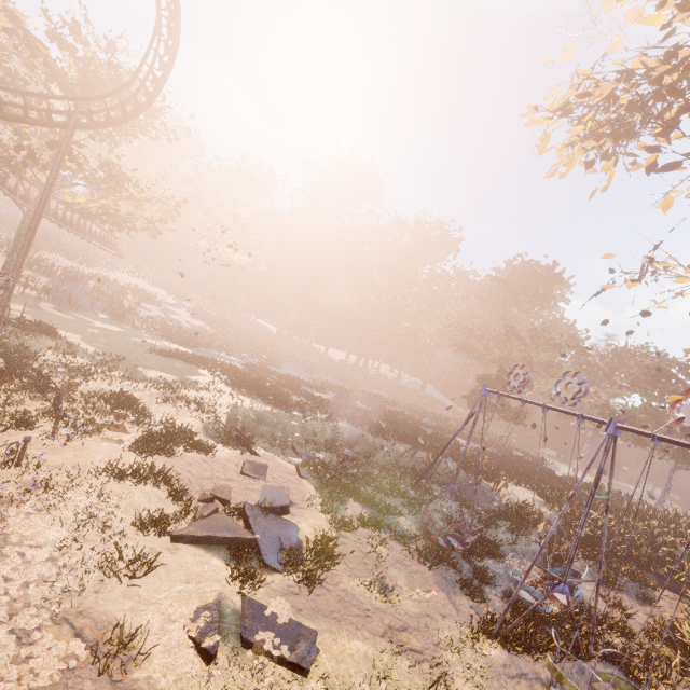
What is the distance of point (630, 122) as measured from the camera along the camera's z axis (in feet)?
48.8

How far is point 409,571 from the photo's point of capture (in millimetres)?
10930

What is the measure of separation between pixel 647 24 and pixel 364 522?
2467 centimetres

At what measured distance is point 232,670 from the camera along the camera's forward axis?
5637 millimetres

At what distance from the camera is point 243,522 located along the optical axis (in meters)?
9.83

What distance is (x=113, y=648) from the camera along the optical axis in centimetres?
533

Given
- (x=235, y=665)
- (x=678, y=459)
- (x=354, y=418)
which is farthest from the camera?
(x=678, y=459)

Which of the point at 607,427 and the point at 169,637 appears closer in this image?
the point at 169,637

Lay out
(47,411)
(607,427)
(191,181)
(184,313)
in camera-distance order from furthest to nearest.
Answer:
(191,181) → (184,313) → (47,411) → (607,427)

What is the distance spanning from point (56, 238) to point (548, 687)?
64639 mm

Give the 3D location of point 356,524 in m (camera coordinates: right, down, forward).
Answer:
(0.40, 6.29, 12.09)

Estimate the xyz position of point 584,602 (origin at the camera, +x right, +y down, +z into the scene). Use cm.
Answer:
(884, 948, 1272)

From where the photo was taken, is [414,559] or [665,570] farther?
[665,570]

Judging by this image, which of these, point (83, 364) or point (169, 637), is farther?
point (83, 364)

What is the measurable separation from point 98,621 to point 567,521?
2044 centimetres

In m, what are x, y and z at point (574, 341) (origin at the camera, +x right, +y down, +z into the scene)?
(31.75, -0.52, 47.81)

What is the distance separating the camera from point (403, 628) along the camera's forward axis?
7.94 m

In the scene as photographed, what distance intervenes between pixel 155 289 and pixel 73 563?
178 feet

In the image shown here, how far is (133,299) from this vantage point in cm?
4153

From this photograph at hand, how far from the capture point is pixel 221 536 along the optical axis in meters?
8.16

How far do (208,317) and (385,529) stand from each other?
143ft

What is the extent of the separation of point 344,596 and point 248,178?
60.5 meters

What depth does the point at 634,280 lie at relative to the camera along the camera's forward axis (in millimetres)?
16984
